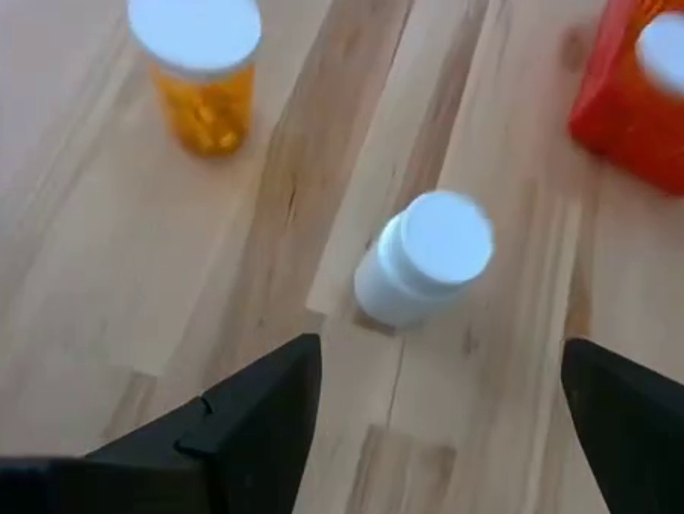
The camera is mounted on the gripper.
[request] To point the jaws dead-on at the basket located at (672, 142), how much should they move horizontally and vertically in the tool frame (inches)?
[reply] The sideways and vertical offset from the gripper's axis to the basket located at (672, 142) is 5.2 inches to the right and 1.3 inches up.
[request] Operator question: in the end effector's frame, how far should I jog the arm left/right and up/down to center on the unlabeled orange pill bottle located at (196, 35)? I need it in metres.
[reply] The sideways and vertical offset from the gripper's axis to the unlabeled orange pill bottle located at (196, 35) is 0.084 metres to the left and 0.077 metres up.
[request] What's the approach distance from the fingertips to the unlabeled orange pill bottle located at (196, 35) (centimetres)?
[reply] 9.4 centimetres in the pointing direction.
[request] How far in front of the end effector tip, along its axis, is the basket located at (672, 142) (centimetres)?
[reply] That'd be 17.5 centimetres.
